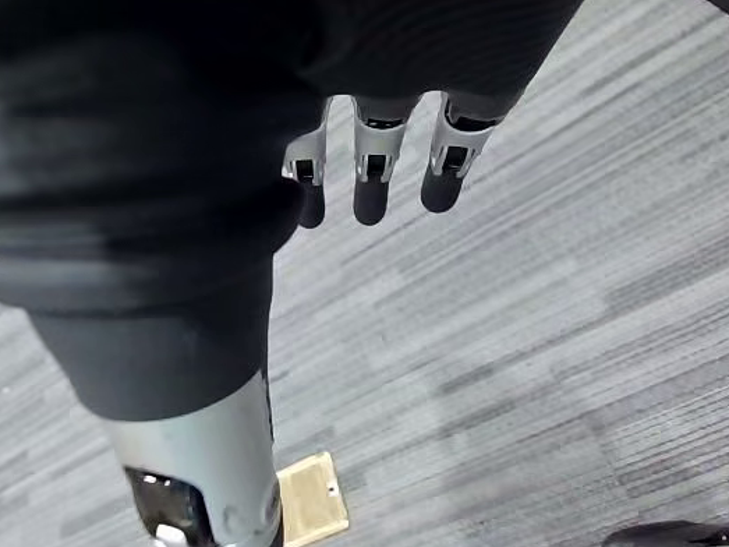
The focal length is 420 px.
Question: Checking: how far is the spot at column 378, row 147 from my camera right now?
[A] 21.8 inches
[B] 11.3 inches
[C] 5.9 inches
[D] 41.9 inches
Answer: C

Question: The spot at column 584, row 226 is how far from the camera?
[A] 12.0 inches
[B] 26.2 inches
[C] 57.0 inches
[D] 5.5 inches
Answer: B

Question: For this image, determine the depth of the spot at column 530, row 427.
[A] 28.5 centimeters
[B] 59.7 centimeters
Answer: B

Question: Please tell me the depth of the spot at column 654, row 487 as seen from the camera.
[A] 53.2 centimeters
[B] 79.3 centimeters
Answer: A

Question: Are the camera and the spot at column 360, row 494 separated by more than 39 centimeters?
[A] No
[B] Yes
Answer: B

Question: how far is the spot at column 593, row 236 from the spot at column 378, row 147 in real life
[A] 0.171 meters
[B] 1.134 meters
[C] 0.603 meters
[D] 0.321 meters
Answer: C

